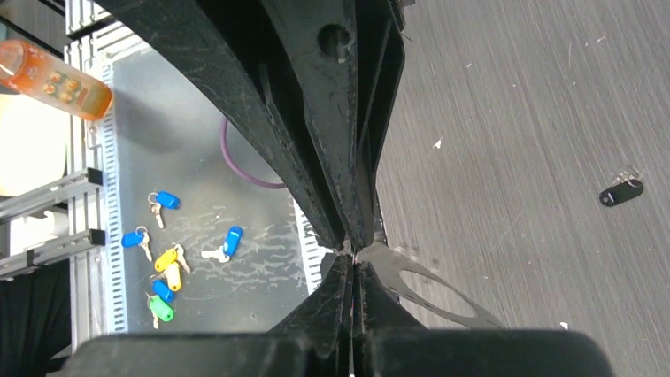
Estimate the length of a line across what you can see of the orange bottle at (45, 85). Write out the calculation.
Real span ≈ 7.6 cm
Edge pixels: (38, 100), (58, 59)
Span in the image = √((58 - 38)² + (100 - 59)²) = 46 px
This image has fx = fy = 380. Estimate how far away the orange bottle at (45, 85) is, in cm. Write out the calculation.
Distance = focal length · real span / span in the image = 380 · 7.6 / 46 = 62.8 cm
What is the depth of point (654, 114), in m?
0.461
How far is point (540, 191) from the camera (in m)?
0.486
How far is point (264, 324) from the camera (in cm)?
56.6
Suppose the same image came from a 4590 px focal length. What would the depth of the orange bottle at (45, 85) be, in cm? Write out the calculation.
Distance = focal length · real span / span in the image = 4590 · 7.6 / 46 = 758.3 cm
